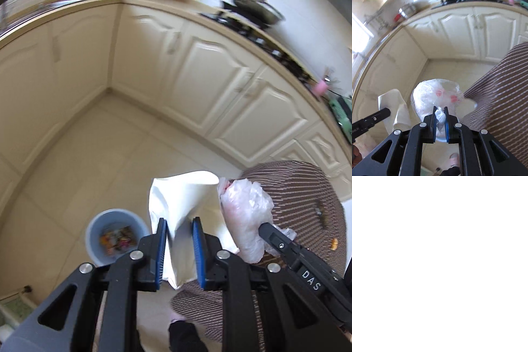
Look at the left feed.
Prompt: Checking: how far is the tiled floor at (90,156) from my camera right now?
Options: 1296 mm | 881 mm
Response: 881 mm

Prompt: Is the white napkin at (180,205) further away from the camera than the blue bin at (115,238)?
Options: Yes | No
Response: No

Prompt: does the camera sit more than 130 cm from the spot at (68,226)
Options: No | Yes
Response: No

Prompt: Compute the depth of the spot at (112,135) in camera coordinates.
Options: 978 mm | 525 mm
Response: 978 mm

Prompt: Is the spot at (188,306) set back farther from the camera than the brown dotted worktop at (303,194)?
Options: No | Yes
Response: Yes

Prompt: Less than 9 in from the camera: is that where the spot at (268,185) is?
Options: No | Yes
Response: No

